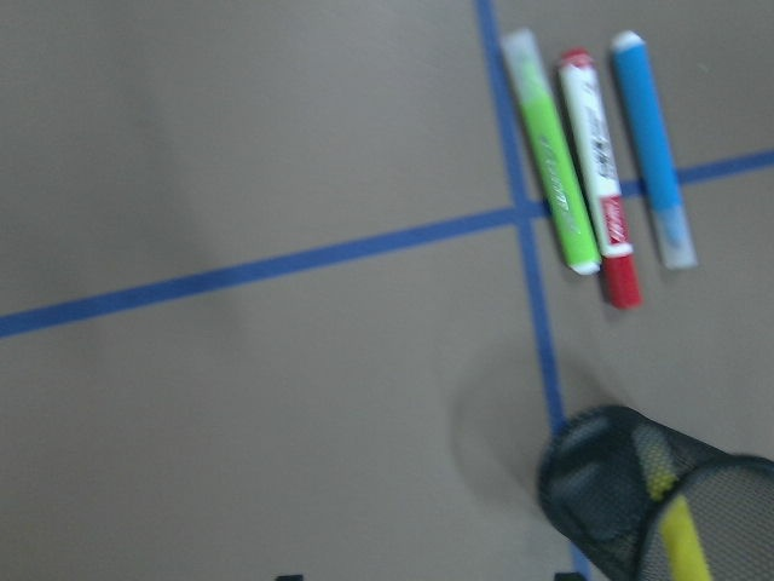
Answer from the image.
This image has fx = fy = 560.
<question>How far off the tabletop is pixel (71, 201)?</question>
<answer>0.0cm</answer>
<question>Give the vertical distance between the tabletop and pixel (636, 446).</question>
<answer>3.0cm</answer>
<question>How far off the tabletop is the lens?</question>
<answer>29.5cm</answer>
